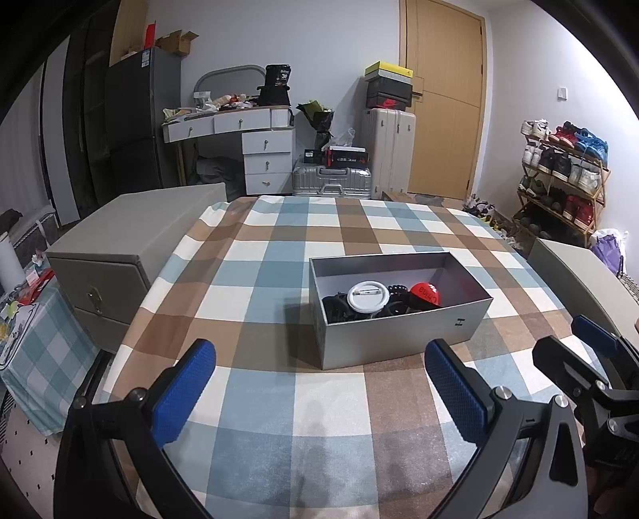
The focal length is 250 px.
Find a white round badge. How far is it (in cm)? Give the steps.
Location: (368, 296)
Opposite edges: (346, 297), (389, 297)
Size in the image = 389 - 346 = 43 px
Physical size ≈ 4.3 cm
Depth = focal length * physical size / size in the image = 250 * 4.3 / 43 = 25.0 cm
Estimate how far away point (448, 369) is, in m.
0.083
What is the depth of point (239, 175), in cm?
173.9
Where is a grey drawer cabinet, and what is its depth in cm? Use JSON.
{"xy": [120, 256], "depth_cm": 29.3}
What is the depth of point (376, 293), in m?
0.243
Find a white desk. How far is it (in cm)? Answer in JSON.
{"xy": [248, 132], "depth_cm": 138.6}
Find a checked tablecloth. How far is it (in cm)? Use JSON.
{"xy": [280, 256], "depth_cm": 37.9}
